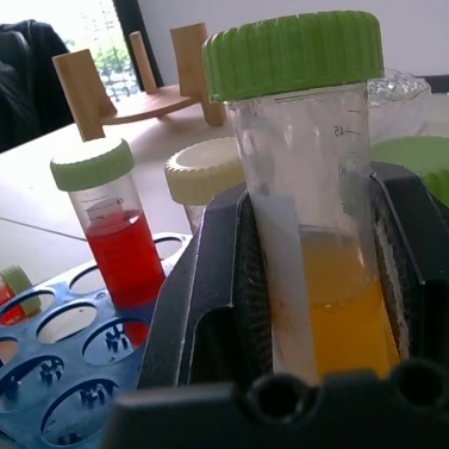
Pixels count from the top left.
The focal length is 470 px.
**open gripper how much for the green cap at <298, 52> in meters?**
0.011 meters

**How much does the green cap at <298, 52> measure along its longest side?
A) 0.061 meters
B) 0.121 meters
C) 0.015 meters
D) 0.030 meters**
D

